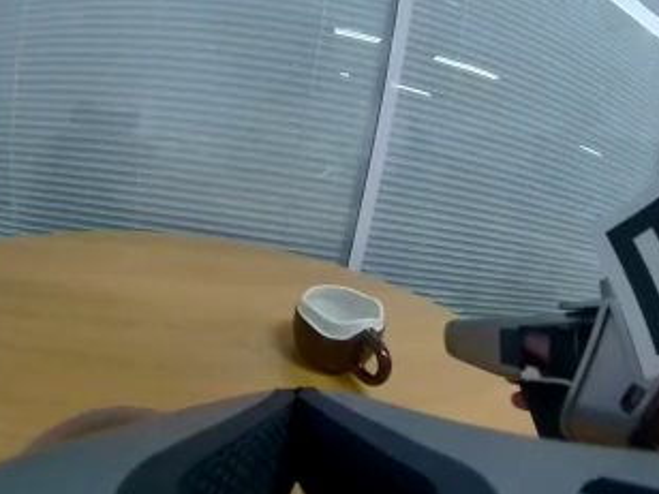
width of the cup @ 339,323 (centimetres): 9.2
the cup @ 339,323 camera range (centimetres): 30.5
